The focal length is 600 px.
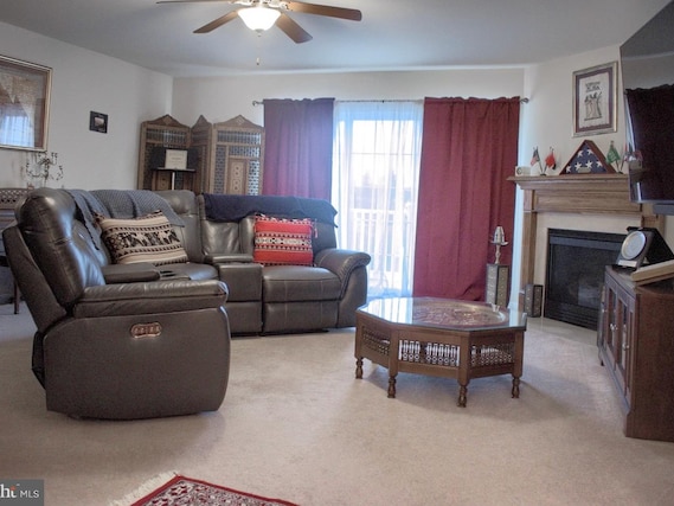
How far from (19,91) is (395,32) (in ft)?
9.83

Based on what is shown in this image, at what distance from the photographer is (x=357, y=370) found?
316 cm

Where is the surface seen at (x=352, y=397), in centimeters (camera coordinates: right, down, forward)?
(7, 68, 284)

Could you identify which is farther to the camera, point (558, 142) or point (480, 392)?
point (558, 142)

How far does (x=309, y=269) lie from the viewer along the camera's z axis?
4189mm

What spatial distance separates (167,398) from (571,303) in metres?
3.64

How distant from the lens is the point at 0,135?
4.67 m

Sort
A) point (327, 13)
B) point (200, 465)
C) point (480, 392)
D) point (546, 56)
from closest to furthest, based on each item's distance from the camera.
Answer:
1. point (200, 465)
2. point (480, 392)
3. point (327, 13)
4. point (546, 56)

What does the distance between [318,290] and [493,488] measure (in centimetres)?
229

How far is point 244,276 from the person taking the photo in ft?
12.8

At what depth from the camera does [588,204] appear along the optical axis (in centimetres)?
471

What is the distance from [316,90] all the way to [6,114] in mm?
2805

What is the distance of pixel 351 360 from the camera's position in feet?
11.5

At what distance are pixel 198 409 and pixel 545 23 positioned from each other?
3.38 meters

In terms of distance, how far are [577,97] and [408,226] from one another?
6.21 feet

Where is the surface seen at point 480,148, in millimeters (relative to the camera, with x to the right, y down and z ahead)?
(1332, -968, 5585)

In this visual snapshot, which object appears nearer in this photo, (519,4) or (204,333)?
(204,333)

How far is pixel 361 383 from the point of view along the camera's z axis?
3.07 meters

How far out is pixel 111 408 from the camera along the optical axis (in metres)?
2.33

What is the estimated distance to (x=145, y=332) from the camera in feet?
7.67

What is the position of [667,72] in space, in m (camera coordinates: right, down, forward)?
(1.51, -0.82, 2.75)

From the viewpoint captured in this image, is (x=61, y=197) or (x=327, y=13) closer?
(x=61, y=197)

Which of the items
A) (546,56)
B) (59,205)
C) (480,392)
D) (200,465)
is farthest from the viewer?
(546,56)
